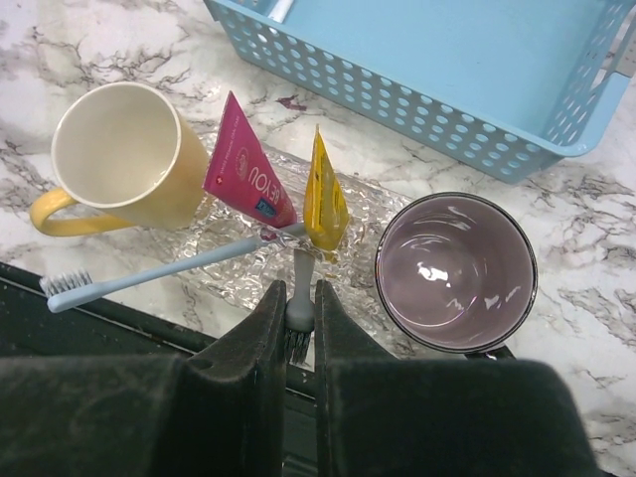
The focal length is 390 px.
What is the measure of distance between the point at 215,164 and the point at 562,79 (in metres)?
0.31

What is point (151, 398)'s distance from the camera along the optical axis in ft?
0.11

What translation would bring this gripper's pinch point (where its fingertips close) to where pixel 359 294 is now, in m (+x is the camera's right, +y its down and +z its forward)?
(0.036, 0.022, 0.155)

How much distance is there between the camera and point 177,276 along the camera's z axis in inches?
12.62

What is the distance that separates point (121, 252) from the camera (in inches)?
12.93

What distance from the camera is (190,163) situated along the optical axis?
0.793 ft

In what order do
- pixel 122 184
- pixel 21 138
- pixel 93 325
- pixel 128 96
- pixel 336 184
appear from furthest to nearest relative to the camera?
pixel 21 138
pixel 93 325
pixel 122 184
pixel 128 96
pixel 336 184

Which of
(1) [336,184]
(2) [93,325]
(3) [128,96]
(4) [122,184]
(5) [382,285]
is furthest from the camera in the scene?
(2) [93,325]

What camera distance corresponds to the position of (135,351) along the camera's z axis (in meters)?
0.31

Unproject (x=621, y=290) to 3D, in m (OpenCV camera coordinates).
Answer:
(0.227, 0.037, 0.291)

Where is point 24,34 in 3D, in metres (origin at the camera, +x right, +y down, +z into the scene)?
(-0.291, -0.203, 0.378)

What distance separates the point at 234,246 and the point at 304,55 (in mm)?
150

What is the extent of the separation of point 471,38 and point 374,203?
0.17m

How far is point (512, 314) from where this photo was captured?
0.21 m

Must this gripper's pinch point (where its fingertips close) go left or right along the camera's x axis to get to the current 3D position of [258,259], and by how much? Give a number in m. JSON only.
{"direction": "left", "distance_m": 0.043}

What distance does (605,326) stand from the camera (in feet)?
0.94

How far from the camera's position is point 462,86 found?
12.89 inches

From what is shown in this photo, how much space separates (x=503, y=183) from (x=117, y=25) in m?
0.38

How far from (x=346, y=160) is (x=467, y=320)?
158mm

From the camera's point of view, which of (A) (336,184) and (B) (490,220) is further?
(B) (490,220)

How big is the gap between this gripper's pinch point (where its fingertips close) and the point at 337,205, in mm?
61

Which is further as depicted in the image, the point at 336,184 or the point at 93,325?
the point at 93,325

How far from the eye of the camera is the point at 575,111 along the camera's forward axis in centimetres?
26.5

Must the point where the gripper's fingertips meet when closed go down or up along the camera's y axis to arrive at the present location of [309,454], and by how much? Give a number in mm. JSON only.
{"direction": "down", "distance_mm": 139}

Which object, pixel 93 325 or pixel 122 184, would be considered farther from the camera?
pixel 93 325

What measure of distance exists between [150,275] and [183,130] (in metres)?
0.09

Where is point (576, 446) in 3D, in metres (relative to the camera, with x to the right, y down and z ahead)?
(0.019, 0.016, 0.029)
